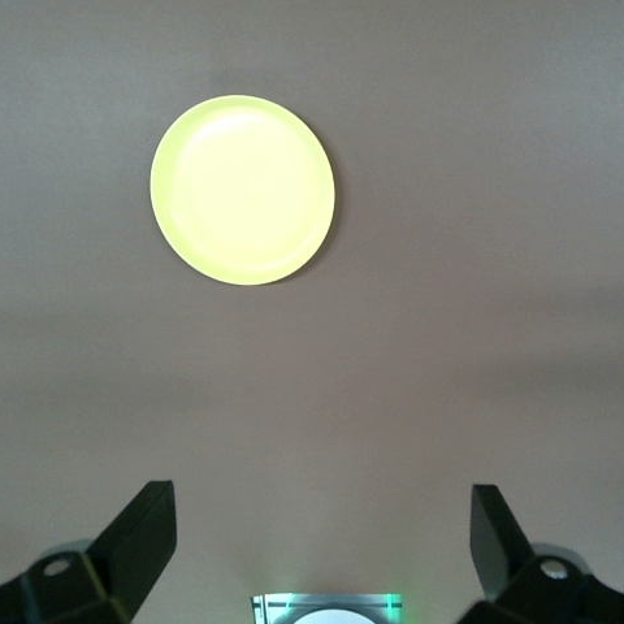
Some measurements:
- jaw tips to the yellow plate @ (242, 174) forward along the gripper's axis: 14.5 inches.
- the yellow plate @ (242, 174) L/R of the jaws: Left.
